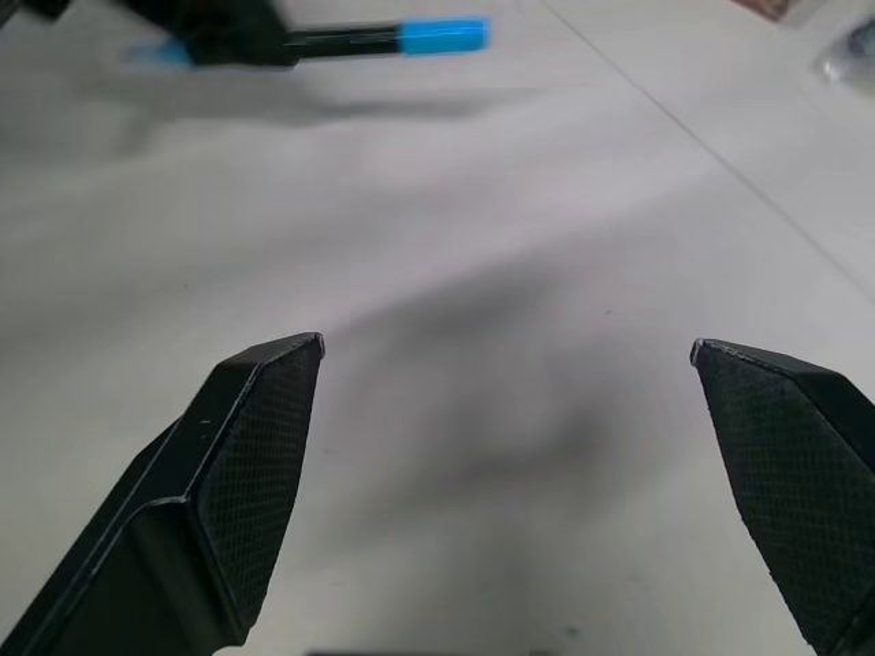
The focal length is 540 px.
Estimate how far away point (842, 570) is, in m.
0.064
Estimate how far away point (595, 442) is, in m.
0.181
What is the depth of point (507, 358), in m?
0.200
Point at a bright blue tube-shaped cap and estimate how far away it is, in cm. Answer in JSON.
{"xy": [451, 34], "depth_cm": 22.2}
